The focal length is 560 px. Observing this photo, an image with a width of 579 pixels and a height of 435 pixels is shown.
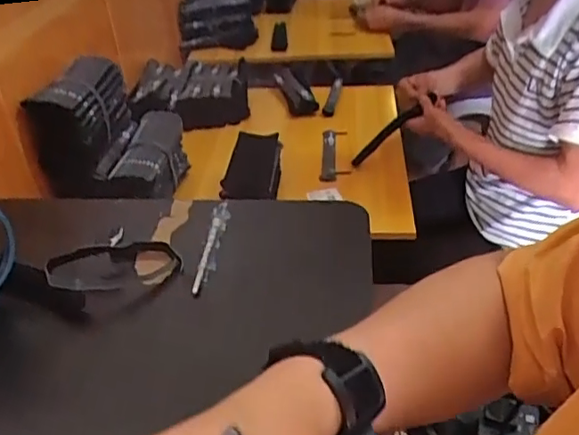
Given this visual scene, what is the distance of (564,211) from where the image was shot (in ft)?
3.055

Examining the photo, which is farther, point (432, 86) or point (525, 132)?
point (432, 86)

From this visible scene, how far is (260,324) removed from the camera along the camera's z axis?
0.519 metres

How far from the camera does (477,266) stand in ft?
1.317

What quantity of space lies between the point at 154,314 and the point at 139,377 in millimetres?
80

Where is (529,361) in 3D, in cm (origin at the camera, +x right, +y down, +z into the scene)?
(14.3, 8.6, 33.4)

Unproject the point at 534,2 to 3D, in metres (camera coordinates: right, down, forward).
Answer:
(0.390, -0.342, 0.891)

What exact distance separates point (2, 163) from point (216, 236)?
0.411 meters

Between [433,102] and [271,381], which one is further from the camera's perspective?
[433,102]

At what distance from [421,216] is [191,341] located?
75.7cm

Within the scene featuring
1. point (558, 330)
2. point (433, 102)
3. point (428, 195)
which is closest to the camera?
point (558, 330)

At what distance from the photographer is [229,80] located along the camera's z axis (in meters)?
1.154

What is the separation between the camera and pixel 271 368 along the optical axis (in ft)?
0.929

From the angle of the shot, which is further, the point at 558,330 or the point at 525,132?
the point at 525,132

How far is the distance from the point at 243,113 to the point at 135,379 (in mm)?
739

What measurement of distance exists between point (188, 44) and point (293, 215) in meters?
0.973

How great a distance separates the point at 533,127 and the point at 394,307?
0.682m

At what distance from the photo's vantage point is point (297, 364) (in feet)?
0.929

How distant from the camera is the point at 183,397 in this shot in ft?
1.784

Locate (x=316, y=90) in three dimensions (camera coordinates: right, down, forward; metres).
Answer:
(0.064, -0.298, 1.315)

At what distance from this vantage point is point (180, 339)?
1.679 ft

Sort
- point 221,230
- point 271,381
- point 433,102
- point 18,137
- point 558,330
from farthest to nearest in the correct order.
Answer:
point 433,102 → point 18,137 → point 221,230 → point 558,330 → point 271,381

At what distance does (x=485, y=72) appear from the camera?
1.164 metres
